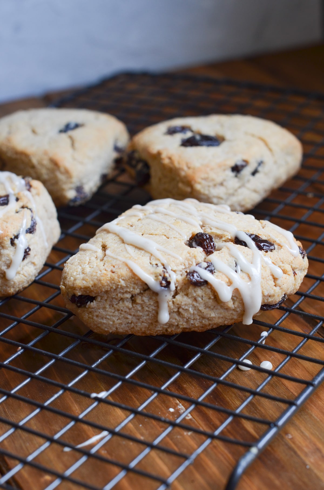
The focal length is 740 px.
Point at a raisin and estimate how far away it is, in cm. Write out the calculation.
Pixel: (201, 140)
Opposite edges: (181, 141), (222, 140)
Size in the image = sqrt((222 - 181)^2 + (141 - 140)^2) = 41 px
Physical size: about 1.9 cm
Distance from the camera = focal length * physical size / size in the image = 740 * 1.9 / 41 = 34.3 cm
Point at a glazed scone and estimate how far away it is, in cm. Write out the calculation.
Pixel: (180, 269)
Opposite edges: (60, 285), (305, 255)
Size in the image = sqrt((305 - 60)^2 + (285 - 255)^2) = 247 px
Physical size: about 8.5 cm
Distance from the camera = focal length * physical size / size in the image = 740 * 8.5 / 247 = 25.5 cm
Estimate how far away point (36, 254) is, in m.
0.287
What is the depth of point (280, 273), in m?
0.255
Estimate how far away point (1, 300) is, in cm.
28.0
